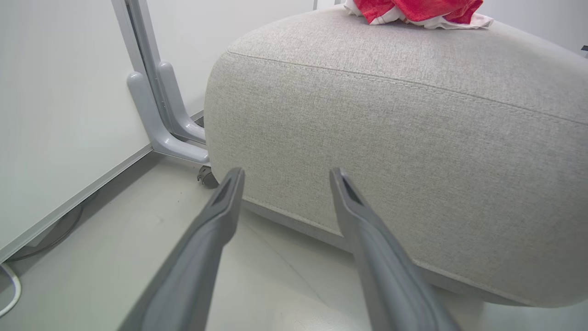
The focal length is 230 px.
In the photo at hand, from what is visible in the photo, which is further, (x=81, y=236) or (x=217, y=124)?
(x=81, y=236)

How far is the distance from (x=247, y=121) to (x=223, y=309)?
0.299 m

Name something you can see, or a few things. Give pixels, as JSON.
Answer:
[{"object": "white cable", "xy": [18, 287]}, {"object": "small caster", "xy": [207, 177]}]

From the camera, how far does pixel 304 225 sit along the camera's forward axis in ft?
1.195

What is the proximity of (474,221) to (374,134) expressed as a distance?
0.138 meters

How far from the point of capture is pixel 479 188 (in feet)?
0.688

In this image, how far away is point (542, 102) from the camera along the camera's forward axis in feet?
0.609

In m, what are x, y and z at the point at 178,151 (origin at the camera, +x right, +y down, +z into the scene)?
(-0.277, -0.016, 0.534)

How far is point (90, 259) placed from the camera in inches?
15.31

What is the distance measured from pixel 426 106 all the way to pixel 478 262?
0.643 feet

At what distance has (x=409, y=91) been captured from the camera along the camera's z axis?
212mm

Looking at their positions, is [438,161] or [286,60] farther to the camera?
[286,60]

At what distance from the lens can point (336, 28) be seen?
28.4cm

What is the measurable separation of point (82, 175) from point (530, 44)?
0.721 metres

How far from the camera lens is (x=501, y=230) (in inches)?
8.63

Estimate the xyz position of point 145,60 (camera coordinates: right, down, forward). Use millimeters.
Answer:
(-320, -208, 471)

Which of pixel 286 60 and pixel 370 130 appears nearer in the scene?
pixel 370 130

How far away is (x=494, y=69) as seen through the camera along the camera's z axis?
0.686ft
